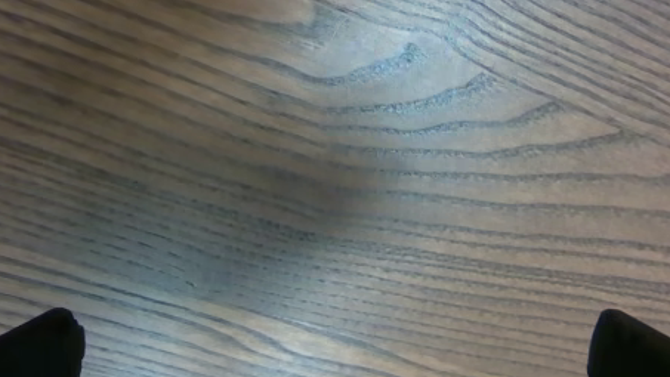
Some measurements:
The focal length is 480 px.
<question>Which is more close to camera, point x=98, y=362 or point x=300, y=24?</question>
<answer>Point x=300, y=24</answer>
<question>Estimate depth: point x=90, y=318.</question>
<answer>About 0.191 m</answer>
<question>camera to point x=537, y=225 distance pls</question>
<answer>About 0.203 m</answer>
<question>Which is the more faraway one, point x=414, y=371 or point x=34, y=238?</question>
<answer>Point x=414, y=371</answer>
<question>Estimate depth: point x=454, y=349.</question>
<answer>About 0.217 m</answer>
<question>What distance separates point x=98, y=362 from point x=90, y=318?</question>
<answer>About 0.021 m</answer>
